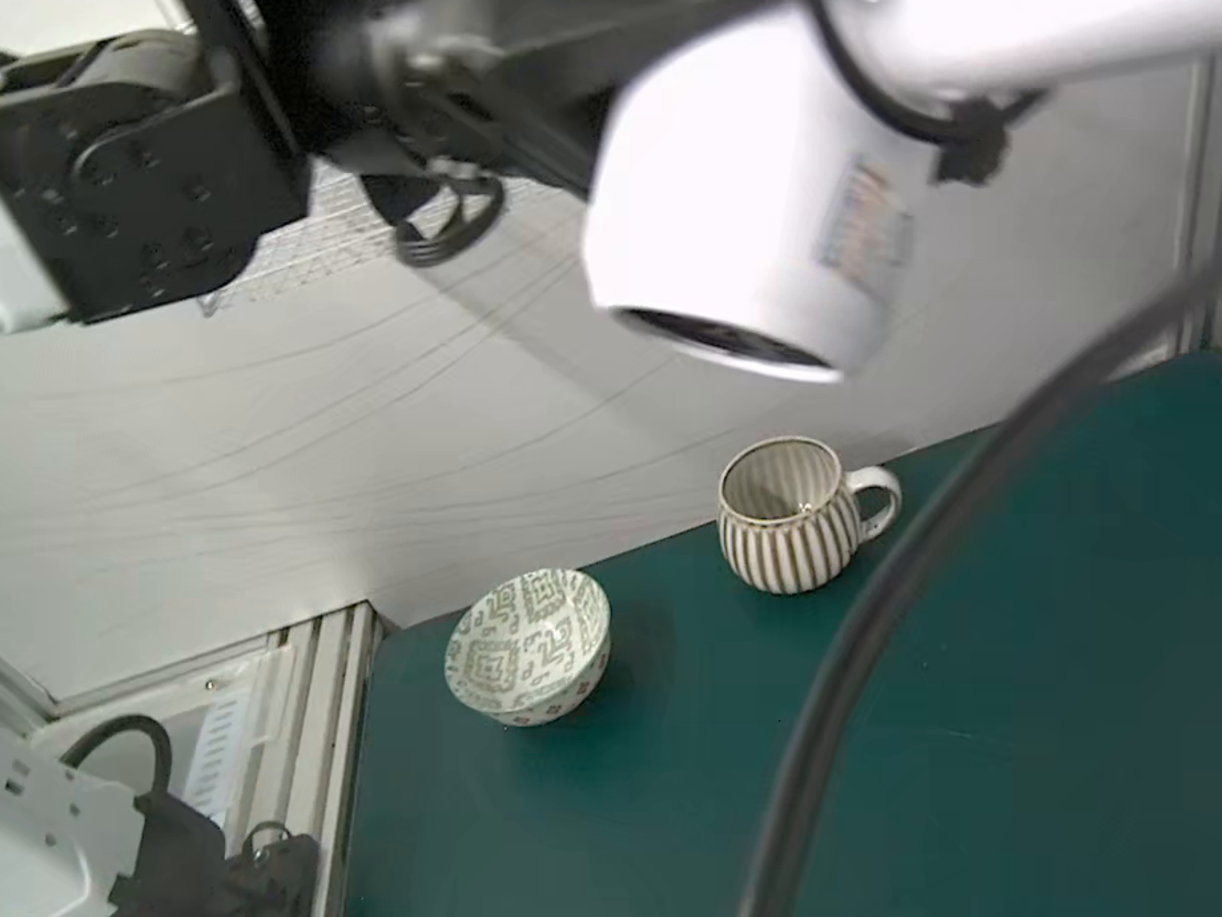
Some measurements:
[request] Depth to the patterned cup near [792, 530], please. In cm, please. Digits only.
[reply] 62.1
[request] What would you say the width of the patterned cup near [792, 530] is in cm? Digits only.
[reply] 11.2
